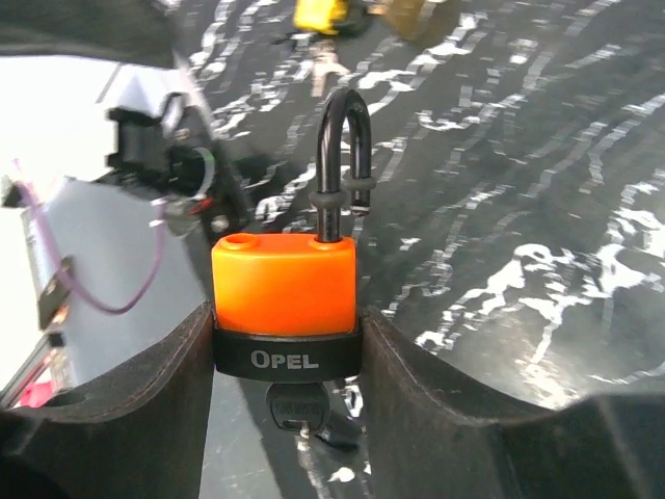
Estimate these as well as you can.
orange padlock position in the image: column 284, row 284
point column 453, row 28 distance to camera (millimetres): 387
